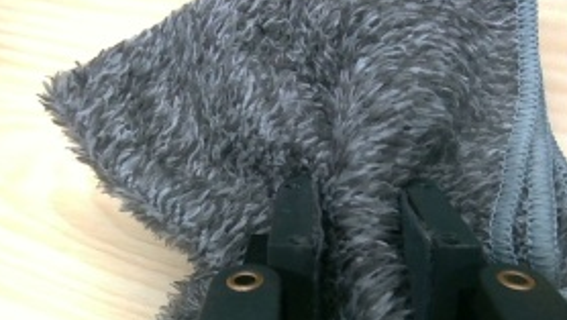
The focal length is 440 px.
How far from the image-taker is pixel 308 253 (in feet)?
0.235

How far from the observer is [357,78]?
0.097m

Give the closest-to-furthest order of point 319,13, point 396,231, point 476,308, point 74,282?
point 476,308 → point 396,231 → point 319,13 → point 74,282

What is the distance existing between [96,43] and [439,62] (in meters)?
0.152

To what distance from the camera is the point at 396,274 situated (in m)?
0.082

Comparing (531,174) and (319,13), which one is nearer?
(531,174)

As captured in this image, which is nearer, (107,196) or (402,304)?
(402,304)

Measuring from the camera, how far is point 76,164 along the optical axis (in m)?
0.166

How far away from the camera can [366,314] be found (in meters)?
0.079

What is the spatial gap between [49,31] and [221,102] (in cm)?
13.9

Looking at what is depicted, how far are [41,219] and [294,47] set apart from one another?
0.361 feet

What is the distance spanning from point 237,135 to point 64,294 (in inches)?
3.47

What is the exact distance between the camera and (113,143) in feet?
0.342

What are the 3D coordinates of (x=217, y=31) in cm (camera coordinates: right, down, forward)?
(-1.6, -3.2, 11.4)

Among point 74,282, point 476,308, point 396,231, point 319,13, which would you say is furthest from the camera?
point 74,282

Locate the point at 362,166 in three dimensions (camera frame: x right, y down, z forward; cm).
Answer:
(1.6, 0.1, 9.0)

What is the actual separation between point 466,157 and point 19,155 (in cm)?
15.8

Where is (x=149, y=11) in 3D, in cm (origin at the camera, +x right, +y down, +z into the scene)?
(-5.7, -6.4, 20.0)

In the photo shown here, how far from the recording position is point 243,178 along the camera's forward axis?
96 mm

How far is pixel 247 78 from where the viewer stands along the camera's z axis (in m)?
0.104

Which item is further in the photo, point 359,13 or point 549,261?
point 359,13

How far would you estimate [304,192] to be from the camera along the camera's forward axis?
8.8cm

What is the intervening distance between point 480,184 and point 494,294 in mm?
31
